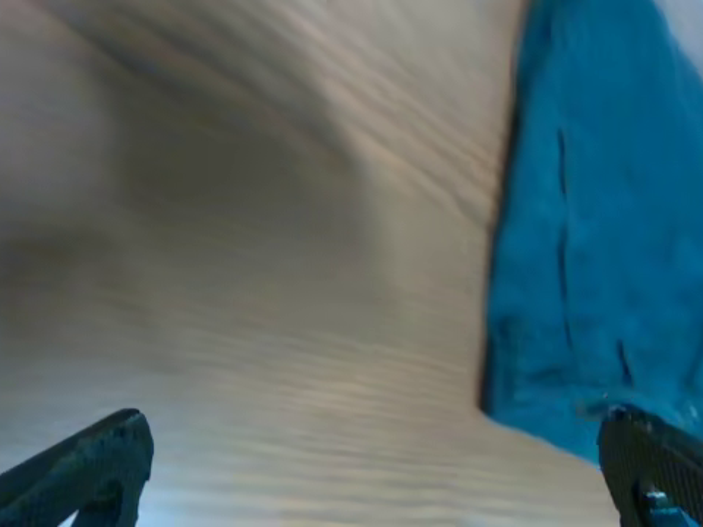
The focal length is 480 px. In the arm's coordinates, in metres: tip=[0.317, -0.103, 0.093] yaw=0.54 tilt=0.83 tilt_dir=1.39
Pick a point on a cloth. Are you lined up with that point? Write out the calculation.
Cloth: at (664, 294)
Going straight down, the gripper lands at: (209, 380)
Gap right in the picture ≈ 0.368 m
Gap up in the picture ≈ 0.050 m
Picture right, in the arm's axes = (cos(yaw), sin(yaw)) = (cos(0.54), sin(0.54)) = (0.858, 0.514)
Picture up, in the arm's axes = (-sin(yaw), cos(yaw)) = (-0.514, 0.858)
Move = gap right * picture right + gap up * picture up = 0.368 * (0.858, 0.514) + 0.050 * (-0.514, 0.858) = (0.290, 0.232) m
Goal = tip + move = (0.317, -0.103) + (0.290, 0.232) = (0.607, 0.129) m
Distance to move = sqrt(0.290^2 + 0.232^2) = 0.371 m
Lined up (within 0.02 m)? 0.371 >= 0.02, so no
